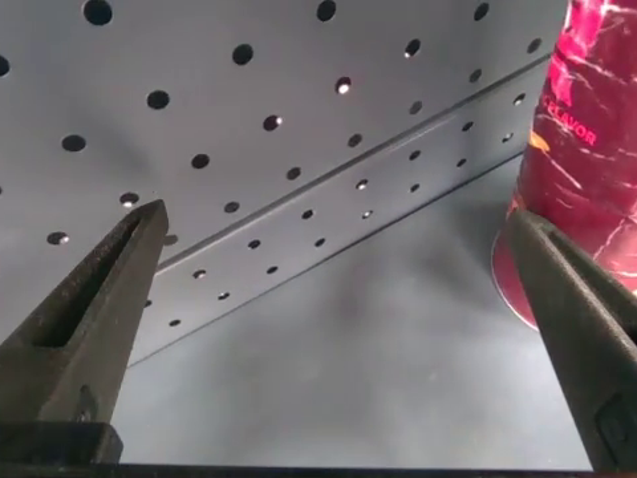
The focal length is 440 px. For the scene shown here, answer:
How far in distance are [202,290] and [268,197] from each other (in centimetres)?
5.2

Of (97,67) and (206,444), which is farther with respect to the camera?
(206,444)

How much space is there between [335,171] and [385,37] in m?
0.05

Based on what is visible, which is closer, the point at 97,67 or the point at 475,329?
the point at 97,67

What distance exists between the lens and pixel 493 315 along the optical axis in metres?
0.18

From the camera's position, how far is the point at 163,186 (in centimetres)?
13.4

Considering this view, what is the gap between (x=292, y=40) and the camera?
0.12m

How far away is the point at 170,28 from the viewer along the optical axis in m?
0.10

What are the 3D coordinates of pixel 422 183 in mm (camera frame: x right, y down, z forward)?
(47, -25, 198)

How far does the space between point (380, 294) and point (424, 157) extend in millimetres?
62

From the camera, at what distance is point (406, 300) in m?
0.19

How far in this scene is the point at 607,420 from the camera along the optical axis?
8.7 centimetres

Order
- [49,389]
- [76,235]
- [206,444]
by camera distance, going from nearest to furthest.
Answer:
[49,389] → [76,235] → [206,444]

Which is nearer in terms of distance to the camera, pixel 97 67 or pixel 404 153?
pixel 97 67

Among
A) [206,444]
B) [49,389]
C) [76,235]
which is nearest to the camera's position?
[49,389]

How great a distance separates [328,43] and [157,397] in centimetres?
15.7

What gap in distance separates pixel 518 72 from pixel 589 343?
0.12 m

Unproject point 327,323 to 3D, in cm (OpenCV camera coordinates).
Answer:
(0.4, 3.7, 19.2)

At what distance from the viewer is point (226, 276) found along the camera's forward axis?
0.596ft

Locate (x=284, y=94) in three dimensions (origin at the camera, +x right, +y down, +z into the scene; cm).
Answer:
(-1.0, -4.3, 13.0)

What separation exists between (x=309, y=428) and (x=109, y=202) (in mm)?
112

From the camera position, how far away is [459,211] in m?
0.21

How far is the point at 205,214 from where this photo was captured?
151mm
